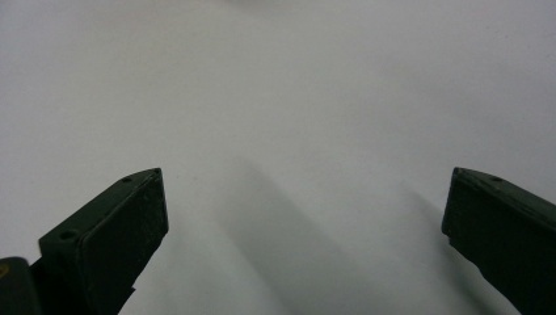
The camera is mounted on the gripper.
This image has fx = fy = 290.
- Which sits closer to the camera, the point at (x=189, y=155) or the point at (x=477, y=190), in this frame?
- The point at (x=477, y=190)
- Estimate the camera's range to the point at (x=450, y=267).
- 98 millimeters
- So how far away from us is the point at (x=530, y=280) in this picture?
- 62 millimeters
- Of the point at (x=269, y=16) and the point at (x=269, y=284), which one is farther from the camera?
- The point at (x=269, y=16)
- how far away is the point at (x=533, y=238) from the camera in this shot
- 60 millimeters
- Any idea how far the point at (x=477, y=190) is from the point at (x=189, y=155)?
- 116 millimeters
